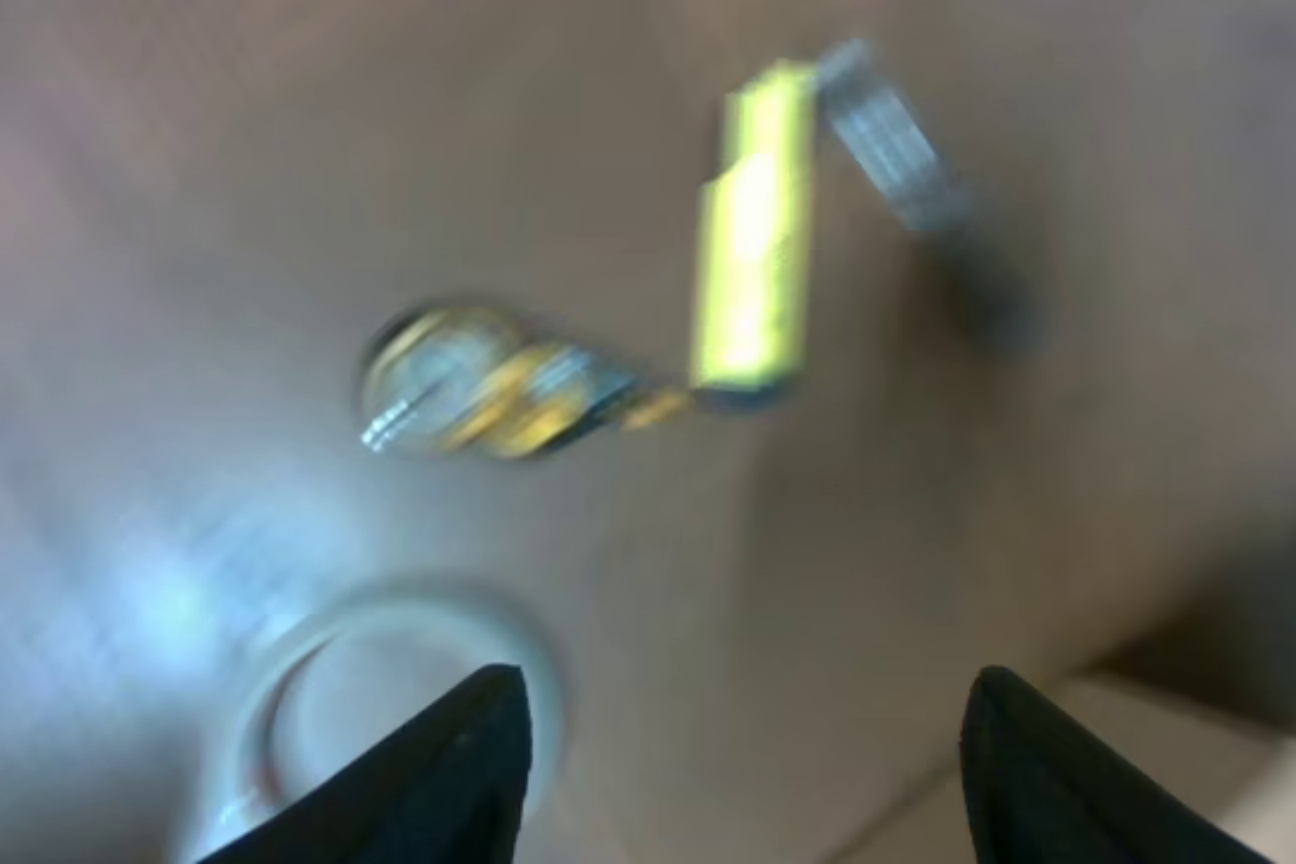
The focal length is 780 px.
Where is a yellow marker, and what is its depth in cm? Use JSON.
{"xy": [752, 267], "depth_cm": 27.8}
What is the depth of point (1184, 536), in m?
0.320
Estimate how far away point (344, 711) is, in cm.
24.4
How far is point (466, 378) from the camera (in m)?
0.256
